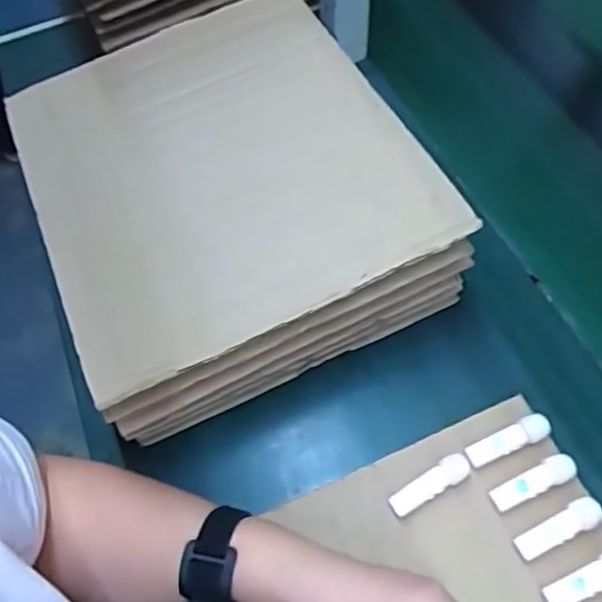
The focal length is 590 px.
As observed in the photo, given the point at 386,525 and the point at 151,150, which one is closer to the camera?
the point at 386,525

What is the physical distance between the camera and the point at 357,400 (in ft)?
1.63

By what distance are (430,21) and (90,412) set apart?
53.4cm

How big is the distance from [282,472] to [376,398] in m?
0.10

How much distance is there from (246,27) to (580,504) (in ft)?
1.65

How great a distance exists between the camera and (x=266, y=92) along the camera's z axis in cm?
52.6

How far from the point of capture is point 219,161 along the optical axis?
0.55 meters

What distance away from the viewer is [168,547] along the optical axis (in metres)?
0.37

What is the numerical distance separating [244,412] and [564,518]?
0.25m

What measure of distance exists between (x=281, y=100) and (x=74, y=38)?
1.413 ft

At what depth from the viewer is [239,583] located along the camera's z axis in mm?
360

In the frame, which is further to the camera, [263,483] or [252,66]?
[252,66]

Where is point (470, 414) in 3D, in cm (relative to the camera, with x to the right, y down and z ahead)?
(13.7, 9.1, 47.6)

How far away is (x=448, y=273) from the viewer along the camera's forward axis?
1.504ft

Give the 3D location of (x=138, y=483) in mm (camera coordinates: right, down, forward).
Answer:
(-112, 126, 409)

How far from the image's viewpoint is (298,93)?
0.52m

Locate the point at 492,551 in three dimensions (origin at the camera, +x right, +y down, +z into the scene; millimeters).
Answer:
(134, 176, 415)

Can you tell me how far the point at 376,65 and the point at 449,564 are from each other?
52.1 cm

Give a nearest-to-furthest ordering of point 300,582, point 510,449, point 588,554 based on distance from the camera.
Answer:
1. point 300,582
2. point 588,554
3. point 510,449

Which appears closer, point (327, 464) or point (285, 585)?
point (285, 585)

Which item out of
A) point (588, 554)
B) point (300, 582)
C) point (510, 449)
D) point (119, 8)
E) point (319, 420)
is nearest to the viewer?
point (300, 582)

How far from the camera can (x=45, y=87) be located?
0.57m

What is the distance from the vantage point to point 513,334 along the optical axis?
49.5cm
